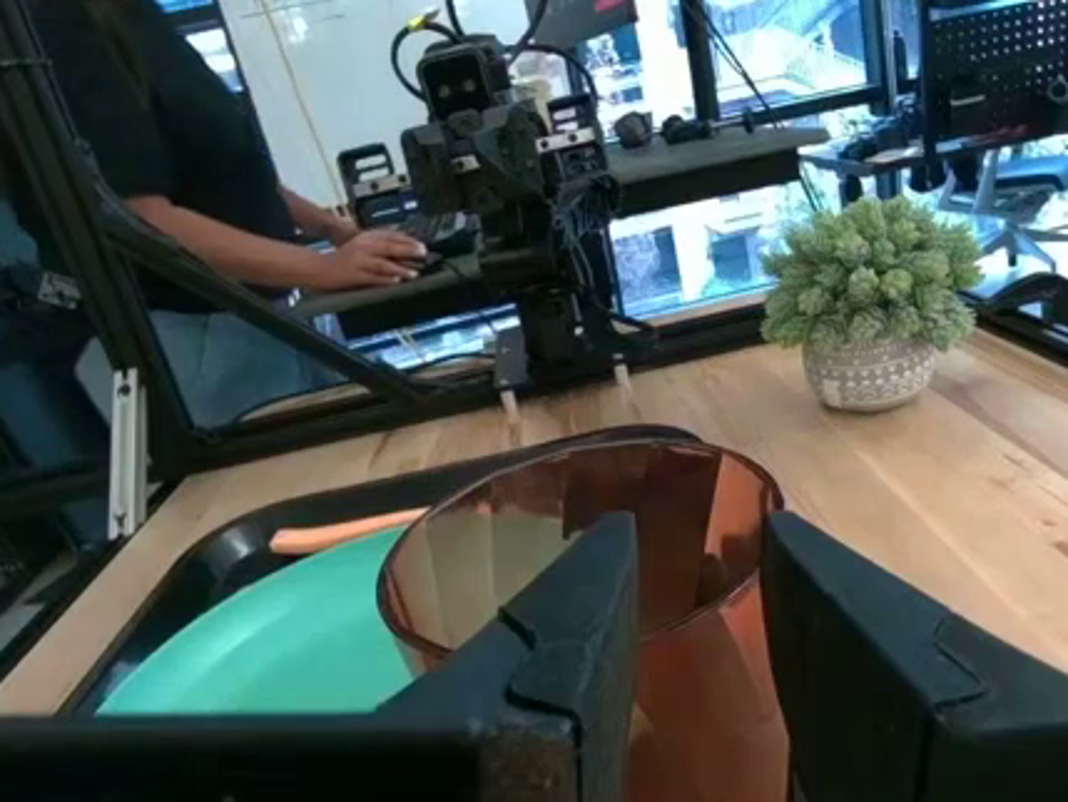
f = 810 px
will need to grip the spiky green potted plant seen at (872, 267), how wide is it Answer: 13.2 cm.
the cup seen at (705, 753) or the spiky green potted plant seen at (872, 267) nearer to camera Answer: The cup.
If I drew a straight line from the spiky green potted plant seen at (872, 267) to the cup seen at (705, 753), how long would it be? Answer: 45.2 cm.
